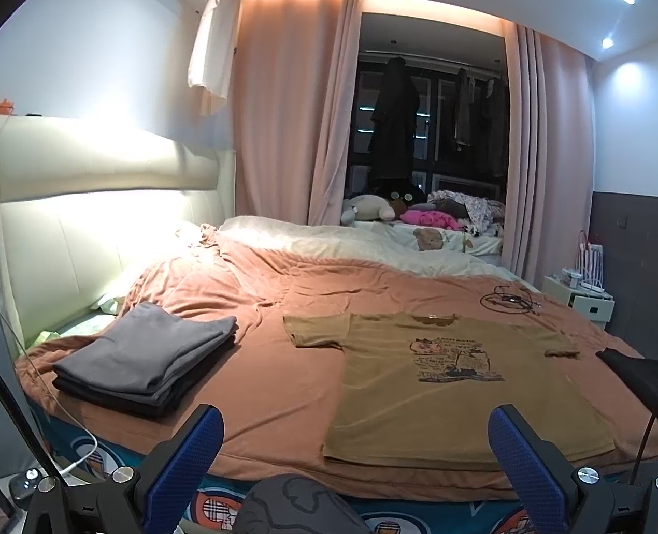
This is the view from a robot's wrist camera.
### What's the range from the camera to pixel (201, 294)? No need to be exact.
0.51 meters

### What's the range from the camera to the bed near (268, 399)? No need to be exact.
0.30 meters

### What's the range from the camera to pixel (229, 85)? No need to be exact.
1.13 meters

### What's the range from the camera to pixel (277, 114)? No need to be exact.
1.15 meters

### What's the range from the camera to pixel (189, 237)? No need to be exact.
1.20 meters

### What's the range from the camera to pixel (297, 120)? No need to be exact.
1.16 meters

